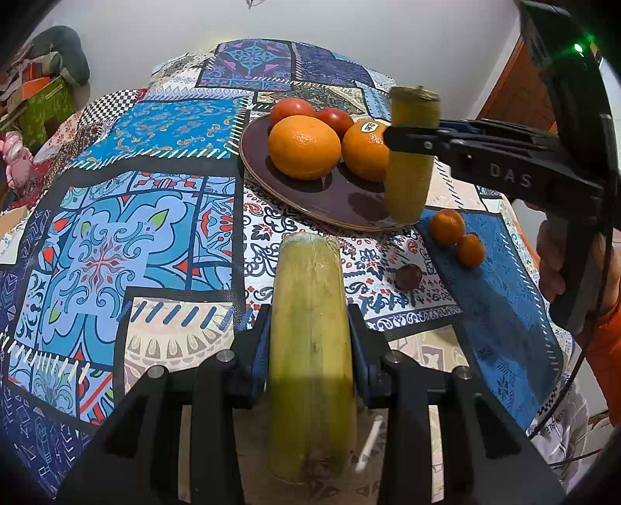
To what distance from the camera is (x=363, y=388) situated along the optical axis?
70mm

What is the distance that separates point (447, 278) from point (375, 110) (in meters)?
0.430

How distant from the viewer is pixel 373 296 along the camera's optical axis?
0.150 m

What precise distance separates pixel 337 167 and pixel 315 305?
18.5cm

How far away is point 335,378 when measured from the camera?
7.5 cm

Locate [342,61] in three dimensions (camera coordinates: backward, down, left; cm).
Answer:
(-52.3, -54.2, -9.0)

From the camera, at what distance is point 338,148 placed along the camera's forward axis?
0.632ft

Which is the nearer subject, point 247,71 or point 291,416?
point 291,416

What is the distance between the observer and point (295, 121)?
0.181 metres

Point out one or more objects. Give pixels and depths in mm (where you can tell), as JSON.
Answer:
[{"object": "wooden door", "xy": [520, 93]}, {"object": "small dark fruit", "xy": [408, 277], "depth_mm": 158}]

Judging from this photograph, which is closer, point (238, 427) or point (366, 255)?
point (238, 427)

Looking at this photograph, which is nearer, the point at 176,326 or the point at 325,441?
the point at 325,441

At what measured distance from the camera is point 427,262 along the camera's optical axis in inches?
7.76

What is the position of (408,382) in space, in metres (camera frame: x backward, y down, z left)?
(-0.062, 0.041, -0.030)

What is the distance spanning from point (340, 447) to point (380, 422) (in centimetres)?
4.2

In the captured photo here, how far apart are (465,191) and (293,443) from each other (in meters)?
0.362

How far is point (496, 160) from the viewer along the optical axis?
0.071 m

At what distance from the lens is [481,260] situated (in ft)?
0.652
